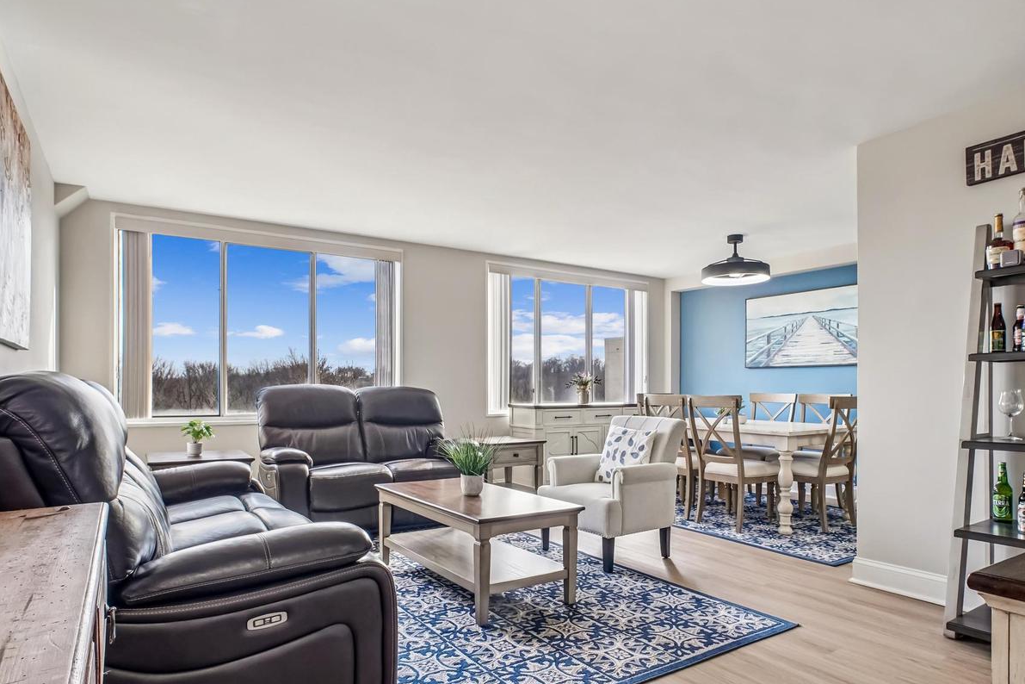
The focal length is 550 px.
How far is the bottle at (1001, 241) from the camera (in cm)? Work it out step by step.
Opposite edges: (1002, 214), (989, 269)
Actual size ~ 24.6 cm
Size in the image = sqrt((1002 - 989)**2 + (269 - 214)**2) = 57 px
Distance = focal length * actual size / size in the image = 550 * 24.6 / 57 = 237.4 cm
